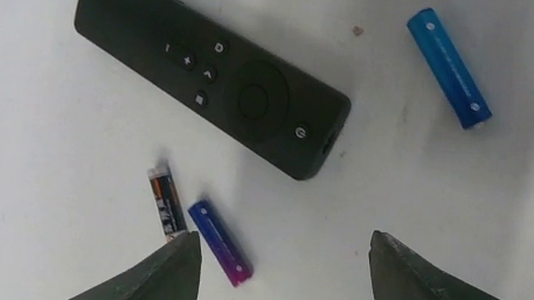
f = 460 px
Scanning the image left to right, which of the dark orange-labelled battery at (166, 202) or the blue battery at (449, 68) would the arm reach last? the blue battery
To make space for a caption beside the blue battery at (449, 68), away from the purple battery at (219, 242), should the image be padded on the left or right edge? right
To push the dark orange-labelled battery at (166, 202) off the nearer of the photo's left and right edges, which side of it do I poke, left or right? right
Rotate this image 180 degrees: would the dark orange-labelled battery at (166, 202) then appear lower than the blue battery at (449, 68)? no
